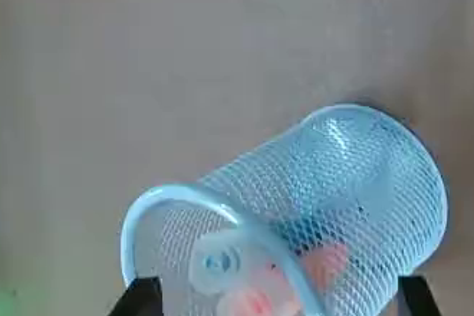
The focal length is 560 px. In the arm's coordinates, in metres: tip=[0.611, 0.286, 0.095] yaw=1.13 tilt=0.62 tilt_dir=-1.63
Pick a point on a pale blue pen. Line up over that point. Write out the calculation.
Pale blue pen: pixel (219, 265)
Where the gripper would land: (283, 292)
Offset right in the picture ≈ -0.013 m
Offset up in the picture ≈ 0.011 m
Picture right, in the arm's axes = (cos(yaw), sin(yaw)) = (cos(1.13), sin(1.13)) = (0.427, 0.904)
Picture up, in the arm's axes = (-sin(yaw), cos(yaw)) = (-0.904, 0.427)
Move = offset right * picture right + offset up * picture up = -0.013 * (0.427, 0.904) + 0.011 * (-0.904, 0.427) = (-0.015, -0.007) m
Target = tip + move = (0.611, 0.286) + (-0.015, -0.007) = (0.596, 0.279) m
Distance to move = sqrt((-0.015)^2 + (-0.007)^2) = 0.017 m
Lined up before the move (within 0.02 m)? 0.017 < 0.02, so yes
